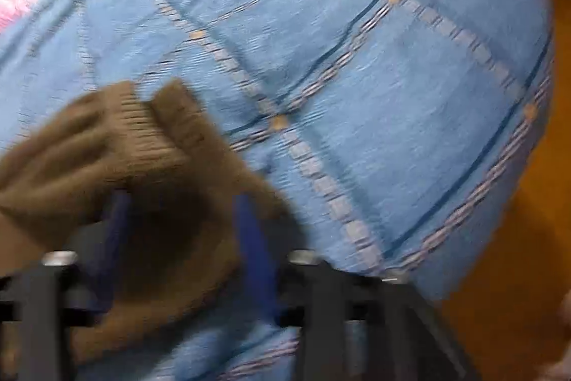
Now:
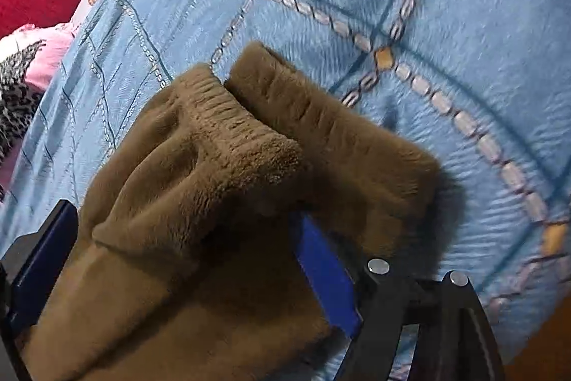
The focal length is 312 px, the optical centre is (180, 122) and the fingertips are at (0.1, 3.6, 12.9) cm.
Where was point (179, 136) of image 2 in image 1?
[96, 132]
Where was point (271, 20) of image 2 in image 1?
[198, 66]
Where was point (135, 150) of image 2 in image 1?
[52, 135]
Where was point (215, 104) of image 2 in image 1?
[130, 116]
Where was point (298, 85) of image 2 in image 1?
[199, 123]
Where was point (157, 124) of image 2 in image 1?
[79, 118]
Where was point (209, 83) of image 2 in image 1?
[129, 99]
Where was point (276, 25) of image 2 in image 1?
[200, 71]
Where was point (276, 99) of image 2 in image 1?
[180, 127]
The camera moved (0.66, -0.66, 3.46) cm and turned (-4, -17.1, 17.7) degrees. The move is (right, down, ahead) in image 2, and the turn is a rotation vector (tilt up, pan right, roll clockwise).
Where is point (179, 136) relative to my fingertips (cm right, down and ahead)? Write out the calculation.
Same point in image 1: (96, 132)
Lens distortion: too large to triangulate
Depth by eye: about 14.8 cm
Right of the camera = (x - centre x) * depth / focal length = (179 - 180) * 14.8 / 312 = 0.0 cm
Down from the camera = (y - centre y) * depth / focal length = (136 - 122) * 14.8 / 312 = 0.7 cm
From the fingertips = (right, down, depth) - fingertips = (0.0, 0.7, 14.8) - (0.1, 3.6, 12.9) = (-0.1, -2.9, 1.9) cm
Between the fingers? no
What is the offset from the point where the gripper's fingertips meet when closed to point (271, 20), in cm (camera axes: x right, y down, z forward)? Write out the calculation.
Same point in image 1: (198, 66)
Lens distortion: small
Corrected for the turn = (198, 66) rotated by (4, 17.1, -17.7) degrees = (272, 22)
Disparity in y = 22 - 20 = 2 px, too small to triangulate
Depth by eye: about 20.6 cm
Right of the camera: about 6.4 cm
Down from the camera: about -7.2 cm
From the fingertips = (right, down, depth) - fingertips = (6.4, -7.2, 20.6) - (0.1, 3.6, 12.9) = (6.3, -10.8, 7.7) cm
Between the fingers? no
